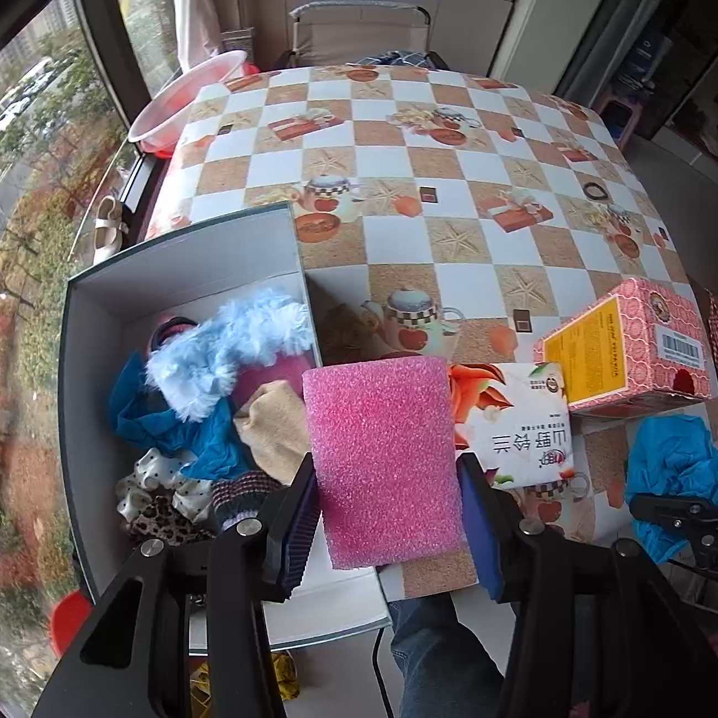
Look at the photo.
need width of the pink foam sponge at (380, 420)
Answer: ~0.043m
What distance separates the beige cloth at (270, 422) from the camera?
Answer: ~0.207m
